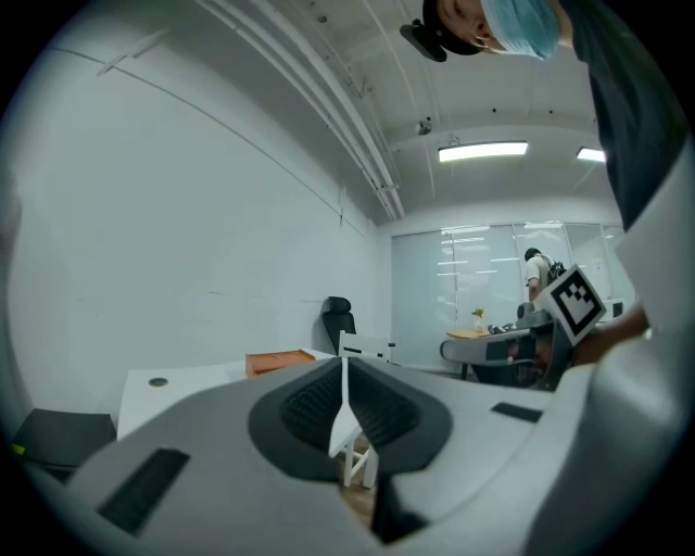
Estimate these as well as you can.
distant one of pixel 374,283, pixel 201,203 ... Pixel 374,283.
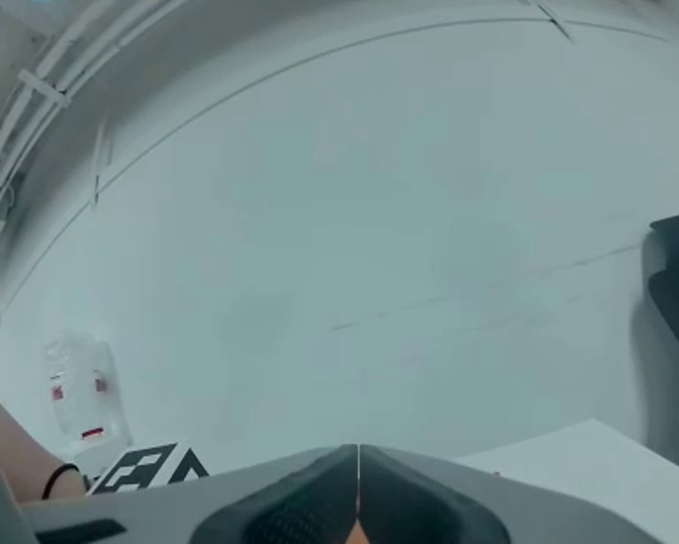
distant one of pixel 130,243, pixel 386,174 ... Pixel 130,243.
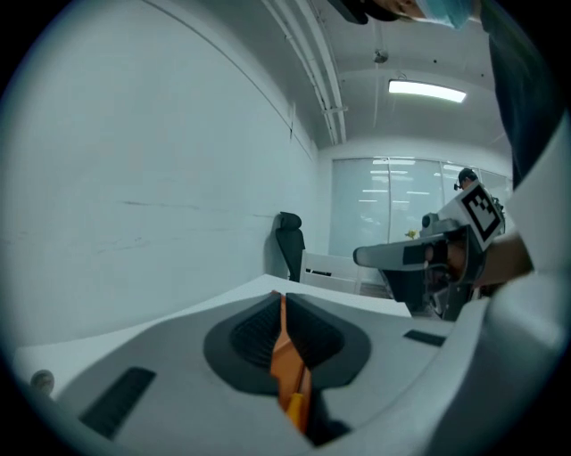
distant one of pixel 208,247, pixel 337,134 ... Pixel 337,134.
